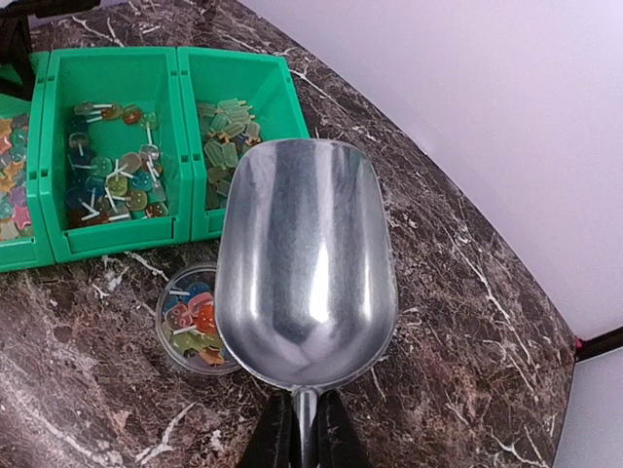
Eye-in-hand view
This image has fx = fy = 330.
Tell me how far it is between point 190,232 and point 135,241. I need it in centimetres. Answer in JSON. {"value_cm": 4.8}
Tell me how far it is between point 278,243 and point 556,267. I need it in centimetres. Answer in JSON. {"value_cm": 63.6}
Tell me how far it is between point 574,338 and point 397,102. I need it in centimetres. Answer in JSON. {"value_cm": 60.2}
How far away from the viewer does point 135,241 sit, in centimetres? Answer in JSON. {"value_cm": 25.4}
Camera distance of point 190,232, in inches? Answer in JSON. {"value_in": 10.9}
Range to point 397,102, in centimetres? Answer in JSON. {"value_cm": 56.5}
